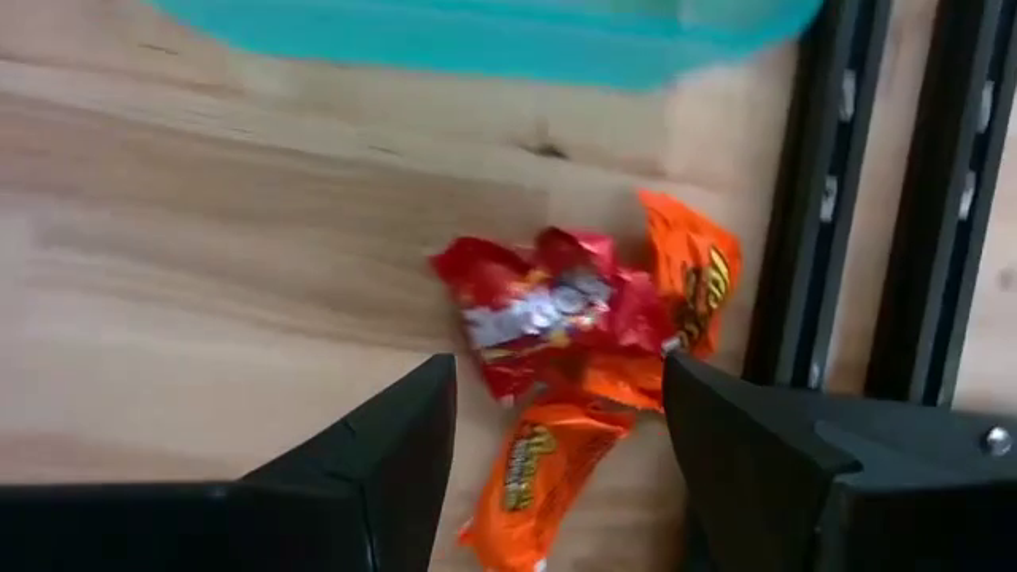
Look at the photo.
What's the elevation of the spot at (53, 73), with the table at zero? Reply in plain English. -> Its height is 0.0 cm.
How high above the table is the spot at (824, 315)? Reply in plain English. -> It's 1.8 cm up.
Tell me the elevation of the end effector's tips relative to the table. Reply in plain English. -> The drop is 8.5 cm.
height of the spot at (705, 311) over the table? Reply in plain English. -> Its height is 2.4 cm.
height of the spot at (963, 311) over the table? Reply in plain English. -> It's 1.9 cm up.
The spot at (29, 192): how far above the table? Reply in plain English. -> Its height is 0.0 cm.
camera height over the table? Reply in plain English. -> It's 19.1 cm up.
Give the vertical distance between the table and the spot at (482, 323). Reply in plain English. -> It's 1.7 cm up.
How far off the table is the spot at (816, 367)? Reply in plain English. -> Its height is 1.9 cm.
